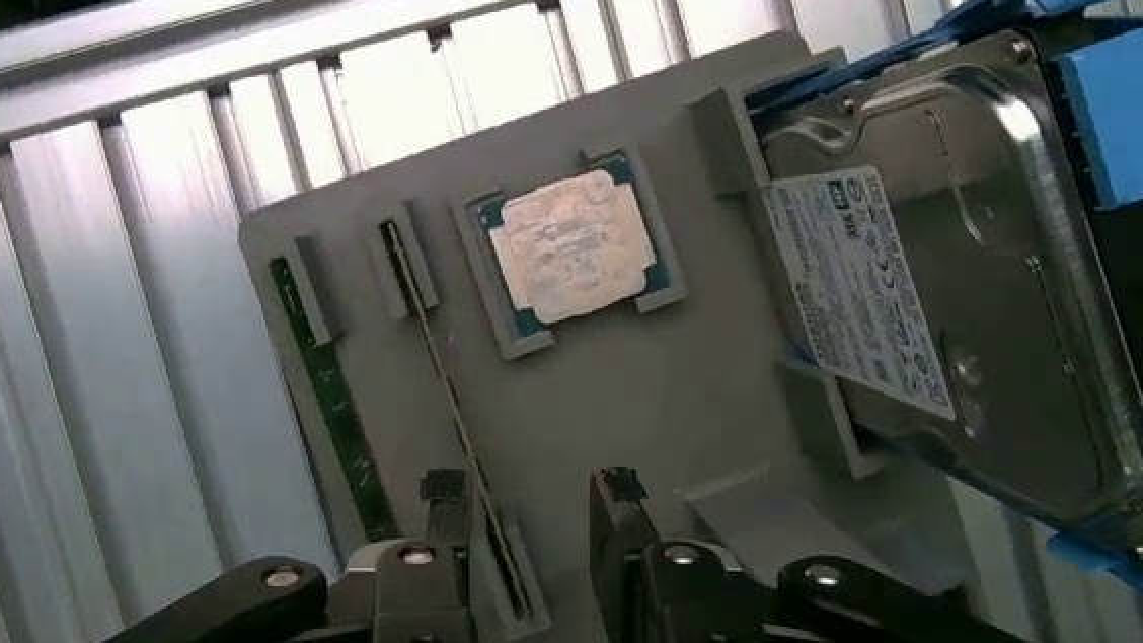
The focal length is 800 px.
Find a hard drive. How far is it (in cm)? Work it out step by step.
Location: (933, 209)
Edges: (919, 59), (1011, 504)
Span in pixels = √((1011 − 919)² + (504 − 59)²) = 454 px
True span ≈ 9.7 cm
Depth = focal length × true span / span in pixels = 800 × 9.7 / 454 = 17.1 cm
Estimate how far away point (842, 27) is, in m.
0.281
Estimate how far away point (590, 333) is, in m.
0.273
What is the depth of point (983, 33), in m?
0.141
